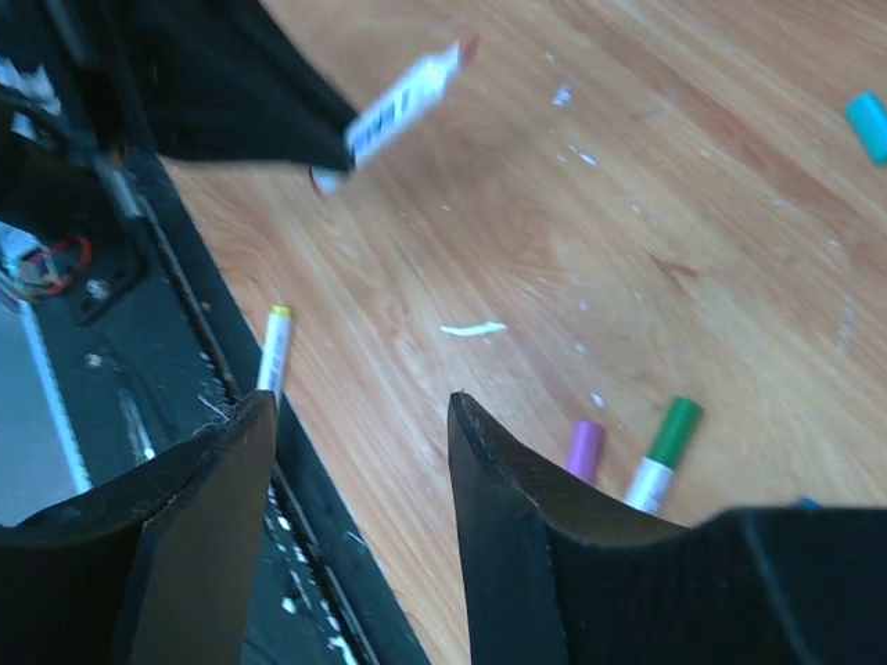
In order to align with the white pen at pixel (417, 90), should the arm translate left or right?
right
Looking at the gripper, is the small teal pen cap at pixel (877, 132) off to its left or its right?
right
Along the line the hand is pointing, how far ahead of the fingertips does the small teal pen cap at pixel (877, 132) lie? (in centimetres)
14.4
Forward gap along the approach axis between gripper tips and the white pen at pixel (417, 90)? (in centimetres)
10.9
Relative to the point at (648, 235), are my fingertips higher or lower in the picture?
lower
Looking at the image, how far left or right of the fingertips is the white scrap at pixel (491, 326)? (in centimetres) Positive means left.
-6.0
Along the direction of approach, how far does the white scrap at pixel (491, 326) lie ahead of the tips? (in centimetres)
11.9
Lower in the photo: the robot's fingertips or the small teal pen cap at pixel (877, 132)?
the robot's fingertips
